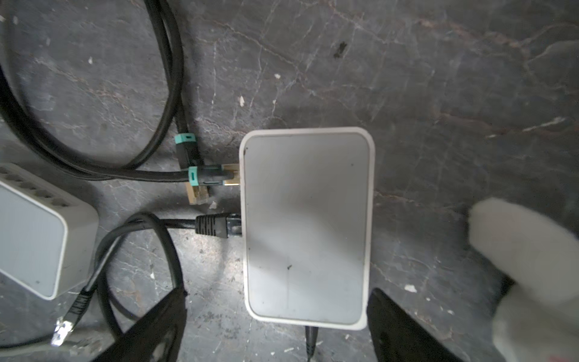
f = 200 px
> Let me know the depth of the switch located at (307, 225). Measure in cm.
approximately 11.1 centimetres
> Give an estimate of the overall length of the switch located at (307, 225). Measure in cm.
approximately 10.5 centimetres
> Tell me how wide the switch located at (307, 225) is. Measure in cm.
approximately 7.1 centimetres
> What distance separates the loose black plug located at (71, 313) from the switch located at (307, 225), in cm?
approximately 21.6 centimetres
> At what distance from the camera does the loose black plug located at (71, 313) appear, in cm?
approximately 17.1 centimetres
